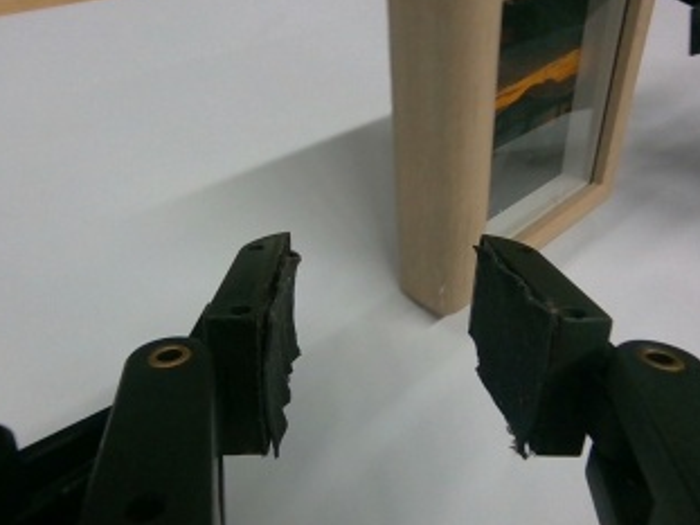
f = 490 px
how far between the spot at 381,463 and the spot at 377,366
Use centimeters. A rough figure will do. It's about 3 cm.
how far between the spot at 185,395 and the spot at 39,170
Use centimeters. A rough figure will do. It's about 20 cm.
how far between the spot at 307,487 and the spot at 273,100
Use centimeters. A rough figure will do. It's about 20 cm.
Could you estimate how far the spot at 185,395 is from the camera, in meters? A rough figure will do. Maybe 0.06 m.
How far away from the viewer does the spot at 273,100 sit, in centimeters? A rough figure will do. 27 cm from the camera.
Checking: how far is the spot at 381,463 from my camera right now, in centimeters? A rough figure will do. Approximately 16 cm.
